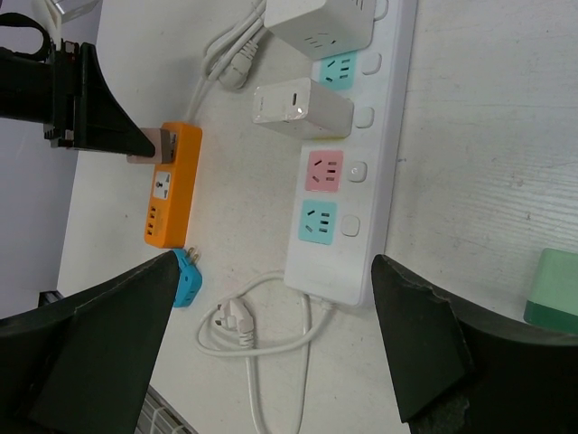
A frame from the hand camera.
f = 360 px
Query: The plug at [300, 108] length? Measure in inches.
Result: 3.0 in
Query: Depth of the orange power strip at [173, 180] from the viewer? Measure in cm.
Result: 43.2 cm
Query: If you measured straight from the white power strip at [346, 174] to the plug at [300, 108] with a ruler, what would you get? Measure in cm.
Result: 6.6 cm
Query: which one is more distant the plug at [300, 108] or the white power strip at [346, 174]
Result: the white power strip
